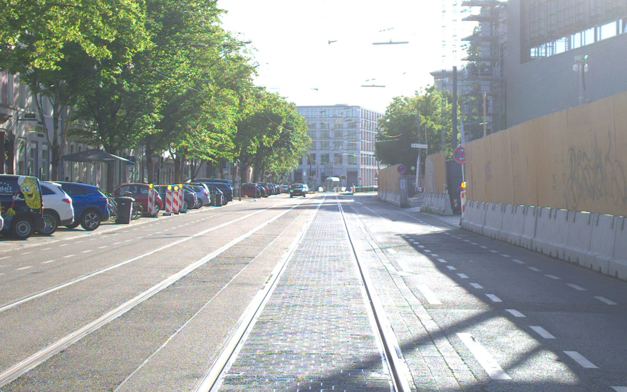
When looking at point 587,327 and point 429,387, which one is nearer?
point 429,387

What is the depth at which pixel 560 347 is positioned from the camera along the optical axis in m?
12.0

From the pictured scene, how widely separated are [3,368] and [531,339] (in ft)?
17.4

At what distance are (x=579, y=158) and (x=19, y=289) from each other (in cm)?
1218

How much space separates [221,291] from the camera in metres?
17.5

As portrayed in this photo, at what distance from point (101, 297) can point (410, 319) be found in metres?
4.53

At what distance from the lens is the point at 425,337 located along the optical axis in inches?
494

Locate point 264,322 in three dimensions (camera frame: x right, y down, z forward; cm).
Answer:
(-54, 140, 1421)

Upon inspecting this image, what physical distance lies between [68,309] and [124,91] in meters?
38.2

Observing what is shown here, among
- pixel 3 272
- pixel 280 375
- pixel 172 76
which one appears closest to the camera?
pixel 280 375

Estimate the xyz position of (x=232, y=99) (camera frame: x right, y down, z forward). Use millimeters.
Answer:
(-4570, -5383, 71447)

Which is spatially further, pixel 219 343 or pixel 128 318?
pixel 128 318

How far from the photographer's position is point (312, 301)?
16.2 meters

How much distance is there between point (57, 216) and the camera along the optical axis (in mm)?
38970

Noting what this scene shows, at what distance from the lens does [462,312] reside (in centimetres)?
1508

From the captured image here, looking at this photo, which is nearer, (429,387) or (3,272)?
(429,387)

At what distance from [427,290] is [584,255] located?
7300 mm

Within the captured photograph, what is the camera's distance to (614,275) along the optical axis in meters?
21.6

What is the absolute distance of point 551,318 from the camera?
48.0 feet

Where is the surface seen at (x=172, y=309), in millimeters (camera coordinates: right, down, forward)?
(-1694, 1351, 15236)

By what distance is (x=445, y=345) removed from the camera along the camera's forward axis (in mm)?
11815

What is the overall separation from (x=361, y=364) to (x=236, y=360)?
3.66 feet

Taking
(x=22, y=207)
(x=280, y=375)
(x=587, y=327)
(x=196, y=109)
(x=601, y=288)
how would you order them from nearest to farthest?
(x=280, y=375), (x=587, y=327), (x=601, y=288), (x=22, y=207), (x=196, y=109)
